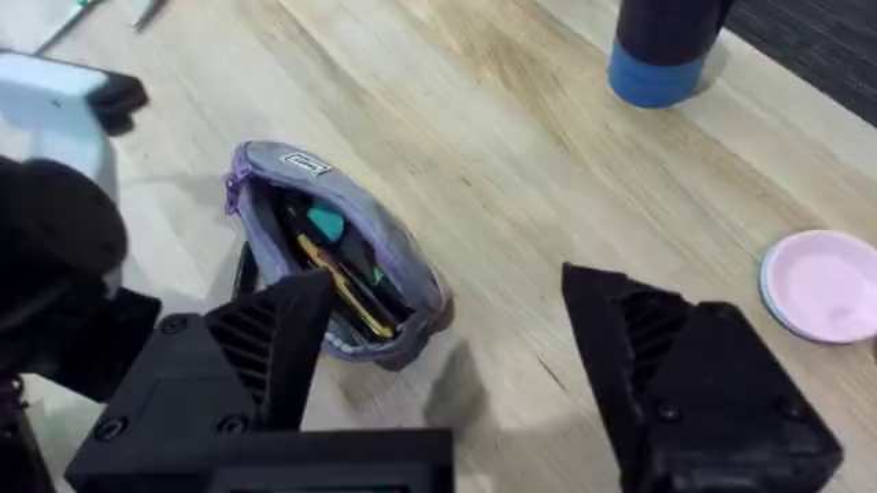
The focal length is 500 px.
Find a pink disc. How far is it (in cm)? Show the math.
Position in the image: (820, 264)
Endpoints: (818, 230), (818, 340)
Apparent size = 340 - 230 = 110 px
Physical size ~ 7.8 cm
Depth = focal length * physical size / apparent size = 500 * 7.8 / 110 = 35.5 cm
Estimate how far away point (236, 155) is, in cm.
38.6
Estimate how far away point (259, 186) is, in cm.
37.3
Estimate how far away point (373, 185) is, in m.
0.46
